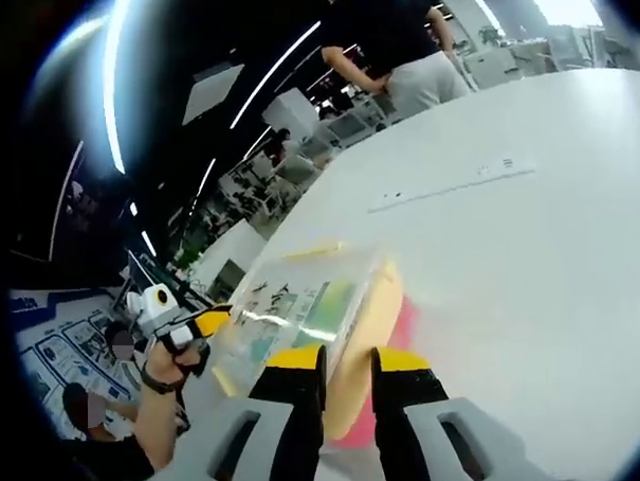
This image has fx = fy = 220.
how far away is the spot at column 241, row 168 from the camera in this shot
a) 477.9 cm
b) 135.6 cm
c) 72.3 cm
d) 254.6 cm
a)

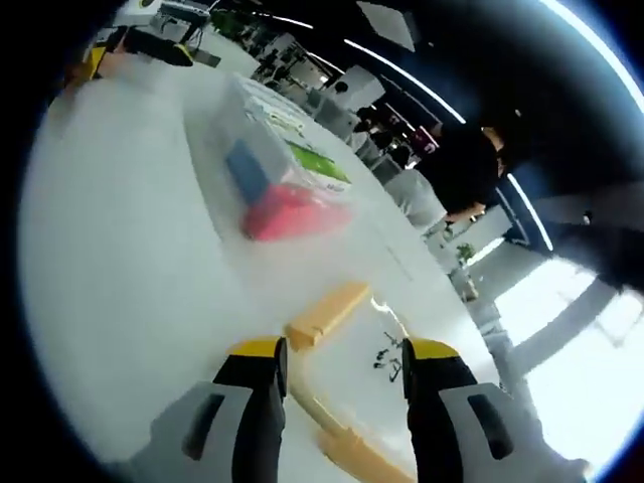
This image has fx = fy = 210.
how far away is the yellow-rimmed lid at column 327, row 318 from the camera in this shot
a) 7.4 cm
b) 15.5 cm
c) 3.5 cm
b)

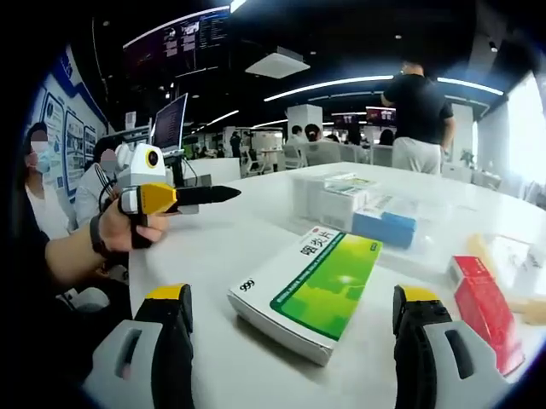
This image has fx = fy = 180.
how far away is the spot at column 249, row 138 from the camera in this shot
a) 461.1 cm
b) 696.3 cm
a)

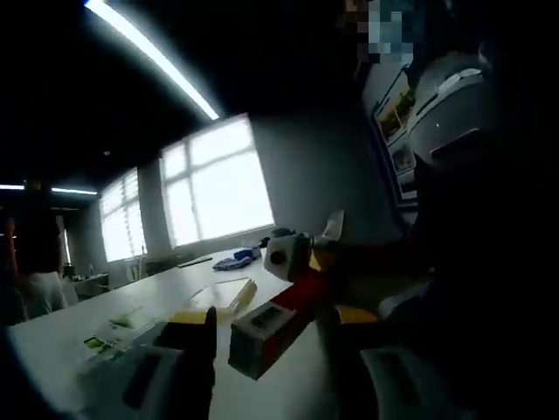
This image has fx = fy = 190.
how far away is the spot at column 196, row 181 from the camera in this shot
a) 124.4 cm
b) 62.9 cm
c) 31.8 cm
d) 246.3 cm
d)

